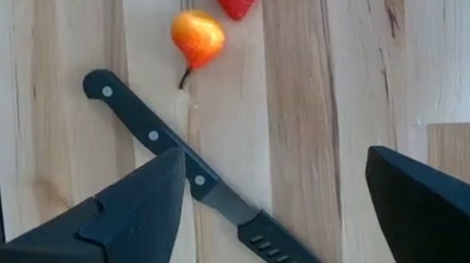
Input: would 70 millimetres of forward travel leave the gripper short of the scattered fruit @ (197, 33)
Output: yes
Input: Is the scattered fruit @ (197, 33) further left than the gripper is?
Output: yes
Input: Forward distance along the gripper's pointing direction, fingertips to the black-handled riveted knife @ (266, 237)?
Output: It's 97 millimetres.
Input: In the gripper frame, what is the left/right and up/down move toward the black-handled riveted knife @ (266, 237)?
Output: The gripper should go 2 millimetres right and 113 millimetres down.
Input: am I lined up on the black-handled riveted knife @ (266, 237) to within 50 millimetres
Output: no
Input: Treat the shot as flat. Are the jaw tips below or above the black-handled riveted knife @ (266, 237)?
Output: In the shot, the jaw tips are above the black-handled riveted knife @ (266, 237).
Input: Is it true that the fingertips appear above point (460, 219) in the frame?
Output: Yes.
